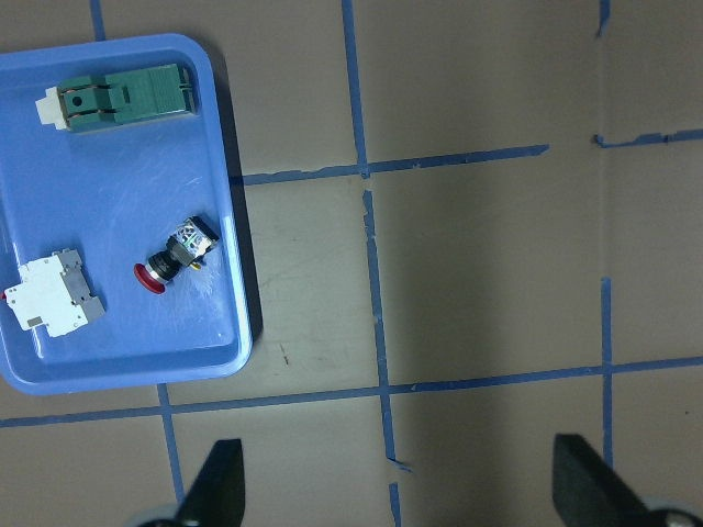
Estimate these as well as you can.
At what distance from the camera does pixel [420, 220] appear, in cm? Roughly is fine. Approximately 51 cm
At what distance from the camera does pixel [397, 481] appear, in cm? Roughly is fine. Approximately 57 cm
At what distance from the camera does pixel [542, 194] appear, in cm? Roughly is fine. Approximately 51 cm
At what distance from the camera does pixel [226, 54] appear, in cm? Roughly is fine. Approximately 49 cm
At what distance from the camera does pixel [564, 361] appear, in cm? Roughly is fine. Approximately 54 cm
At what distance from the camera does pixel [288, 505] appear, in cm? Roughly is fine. Approximately 57 cm
